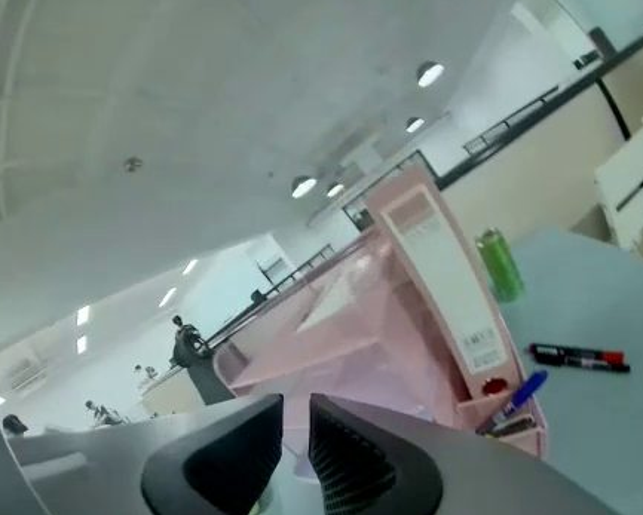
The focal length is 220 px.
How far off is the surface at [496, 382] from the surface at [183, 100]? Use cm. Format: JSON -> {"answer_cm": 345.2}
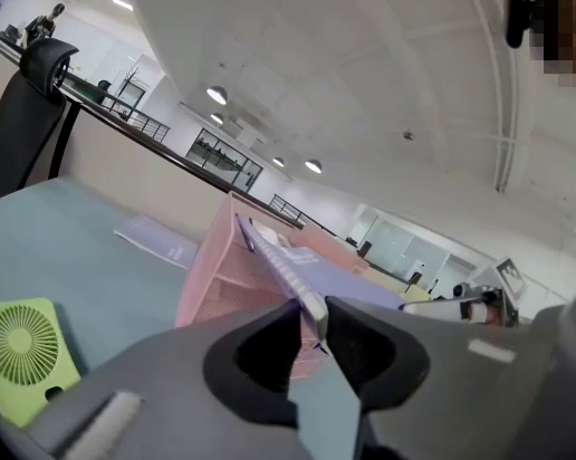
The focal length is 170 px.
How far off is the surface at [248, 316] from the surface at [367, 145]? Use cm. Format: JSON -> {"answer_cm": 473.0}
